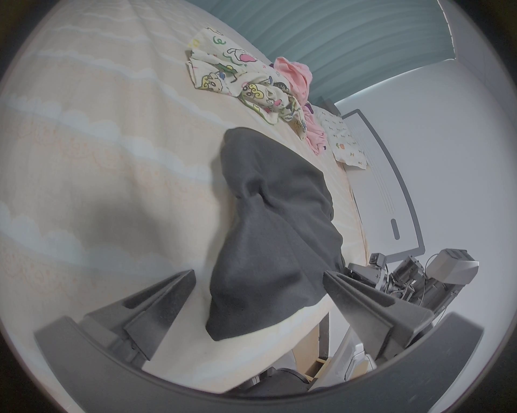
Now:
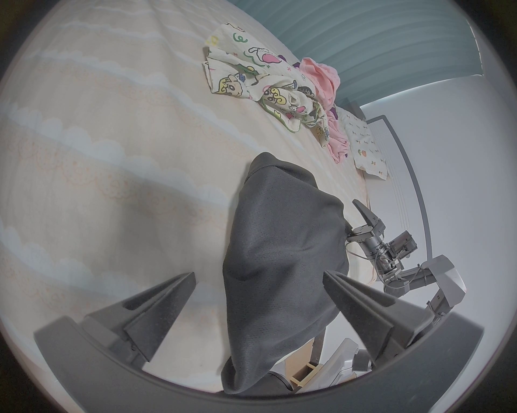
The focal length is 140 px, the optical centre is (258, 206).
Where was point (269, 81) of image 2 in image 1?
[246, 78]
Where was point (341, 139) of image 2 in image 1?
[318, 132]
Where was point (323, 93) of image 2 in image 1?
[297, 88]
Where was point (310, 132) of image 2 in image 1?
[288, 126]
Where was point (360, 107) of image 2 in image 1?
[335, 104]
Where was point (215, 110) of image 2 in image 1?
[198, 102]
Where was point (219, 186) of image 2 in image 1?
[207, 166]
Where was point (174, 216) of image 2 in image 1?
[165, 190]
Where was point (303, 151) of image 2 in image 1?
[282, 142]
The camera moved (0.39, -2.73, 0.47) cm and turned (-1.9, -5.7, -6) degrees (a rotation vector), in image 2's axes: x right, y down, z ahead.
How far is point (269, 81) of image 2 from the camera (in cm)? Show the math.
In image 1: (246, 78)
Lens distortion: too large to triangulate
Depth by eye ≈ 16.1 cm
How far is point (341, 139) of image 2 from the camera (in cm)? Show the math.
In image 1: (318, 132)
Lens distortion: too large to triangulate
Depth by eye ≈ 39.5 cm
